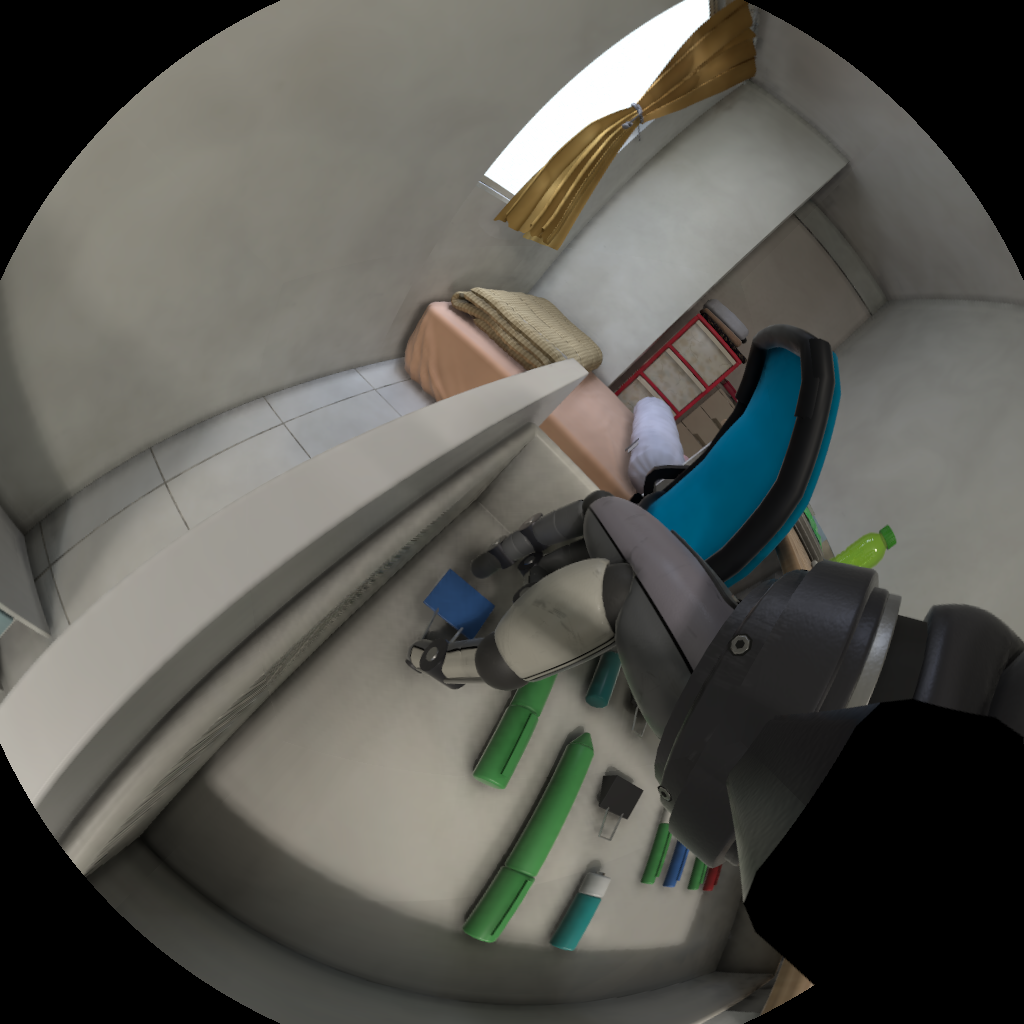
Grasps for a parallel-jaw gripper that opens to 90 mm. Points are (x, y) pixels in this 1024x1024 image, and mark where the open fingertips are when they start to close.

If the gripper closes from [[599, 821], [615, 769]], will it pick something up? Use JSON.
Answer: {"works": true}

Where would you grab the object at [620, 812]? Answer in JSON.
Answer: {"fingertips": [[602, 831], [624, 767]]}

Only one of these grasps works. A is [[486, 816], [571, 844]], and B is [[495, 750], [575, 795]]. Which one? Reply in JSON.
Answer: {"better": "A", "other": "blocked"}

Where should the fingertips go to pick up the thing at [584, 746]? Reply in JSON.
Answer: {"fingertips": [[504, 818], [558, 844]]}

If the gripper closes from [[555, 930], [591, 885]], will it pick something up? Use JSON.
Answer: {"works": false, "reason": "too_narrow"}

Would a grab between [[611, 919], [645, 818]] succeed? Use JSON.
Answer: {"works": false, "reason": "misses"}

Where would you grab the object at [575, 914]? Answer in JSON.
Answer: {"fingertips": [[545, 959], [598, 852]]}

